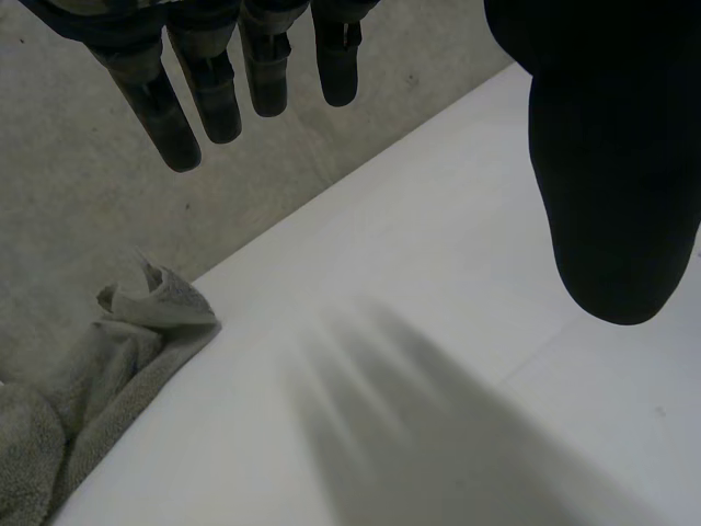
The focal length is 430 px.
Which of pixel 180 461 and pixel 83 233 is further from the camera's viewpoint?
pixel 83 233

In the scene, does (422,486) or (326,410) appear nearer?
(422,486)

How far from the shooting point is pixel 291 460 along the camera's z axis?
0.776 ft

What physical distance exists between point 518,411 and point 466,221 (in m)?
0.198

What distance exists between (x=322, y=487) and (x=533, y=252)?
0.623 feet

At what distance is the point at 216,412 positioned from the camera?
31.6 centimetres

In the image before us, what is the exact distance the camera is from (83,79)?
0.564 meters

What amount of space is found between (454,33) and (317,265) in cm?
52.8

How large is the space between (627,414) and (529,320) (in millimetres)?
73

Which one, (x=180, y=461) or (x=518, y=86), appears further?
(x=518, y=86)

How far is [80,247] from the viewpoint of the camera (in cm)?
61.3

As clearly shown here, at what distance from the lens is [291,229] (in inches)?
24.50

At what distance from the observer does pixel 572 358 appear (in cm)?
19.9

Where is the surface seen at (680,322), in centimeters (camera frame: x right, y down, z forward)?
(14.3, 2.4, 18.6)

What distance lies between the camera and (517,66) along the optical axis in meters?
0.735

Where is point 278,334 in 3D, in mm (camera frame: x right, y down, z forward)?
(-62, 58, 367)

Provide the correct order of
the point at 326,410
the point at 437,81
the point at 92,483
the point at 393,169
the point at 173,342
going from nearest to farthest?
the point at 326,410
the point at 92,483
the point at 173,342
the point at 393,169
the point at 437,81

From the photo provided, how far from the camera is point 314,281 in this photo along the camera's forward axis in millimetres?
419

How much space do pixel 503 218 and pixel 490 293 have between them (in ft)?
0.293

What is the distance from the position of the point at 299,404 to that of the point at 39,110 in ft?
1.811

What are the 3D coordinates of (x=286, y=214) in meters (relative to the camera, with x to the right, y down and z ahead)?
(-0.107, -0.086, 0.706)

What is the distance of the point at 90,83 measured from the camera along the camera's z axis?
1.863 ft

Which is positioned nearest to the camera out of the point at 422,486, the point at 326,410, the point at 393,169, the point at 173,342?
the point at 422,486
